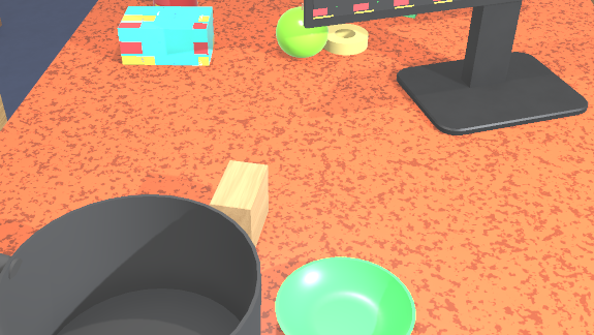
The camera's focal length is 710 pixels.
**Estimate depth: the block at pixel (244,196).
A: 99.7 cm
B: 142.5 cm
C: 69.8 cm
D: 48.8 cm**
C

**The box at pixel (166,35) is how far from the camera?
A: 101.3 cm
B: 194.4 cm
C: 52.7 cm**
A

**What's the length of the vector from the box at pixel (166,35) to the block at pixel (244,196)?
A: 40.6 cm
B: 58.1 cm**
A

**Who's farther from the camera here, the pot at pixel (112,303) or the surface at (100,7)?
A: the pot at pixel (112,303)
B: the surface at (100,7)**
B

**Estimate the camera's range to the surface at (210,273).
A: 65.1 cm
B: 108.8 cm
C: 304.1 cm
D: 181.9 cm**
A

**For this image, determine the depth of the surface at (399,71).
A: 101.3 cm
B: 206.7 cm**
A

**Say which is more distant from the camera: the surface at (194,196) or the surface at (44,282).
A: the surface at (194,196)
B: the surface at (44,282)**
A

